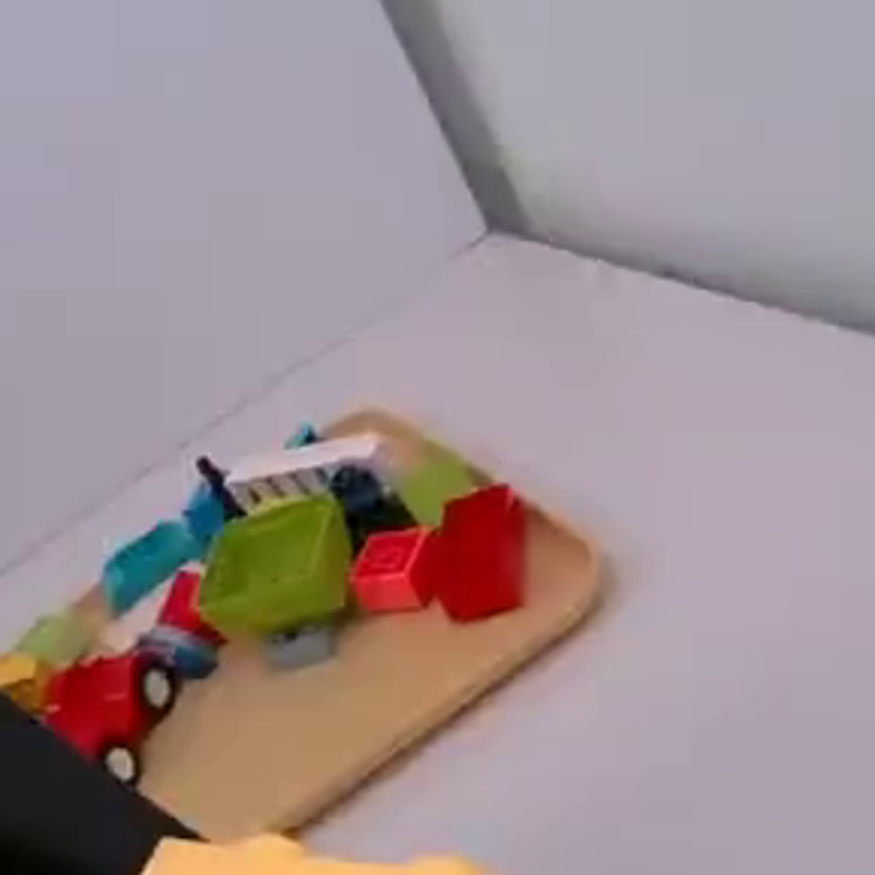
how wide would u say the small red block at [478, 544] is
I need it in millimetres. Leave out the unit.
36
